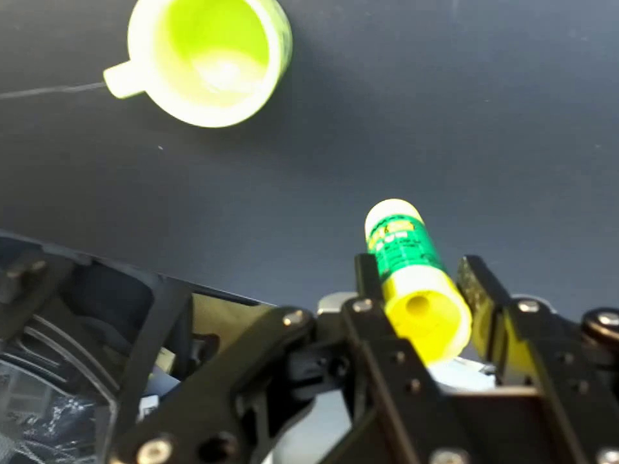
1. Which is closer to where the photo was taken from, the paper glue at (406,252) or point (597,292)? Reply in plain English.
Of the paper glue at (406,252) and point (597,292), the one in front from the camera's view is the paper glue at (406,252).
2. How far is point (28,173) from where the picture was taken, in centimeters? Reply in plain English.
Seen from the camera, point (28,173) lies at a depth of 42.8 cm.
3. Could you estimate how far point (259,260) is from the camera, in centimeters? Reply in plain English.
The range from the camera to point (259,260) is 45.5 cm.
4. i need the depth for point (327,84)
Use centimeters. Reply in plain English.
The distance between the lens and point (327,84) is 37.6 cm.
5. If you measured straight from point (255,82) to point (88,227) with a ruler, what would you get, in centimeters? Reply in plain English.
The straight-line distance between point (255,82) and point (88,227) is 21.2 cm.
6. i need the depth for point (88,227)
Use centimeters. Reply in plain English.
The camera sees point (88,227) at a depth of 45.0 cm.
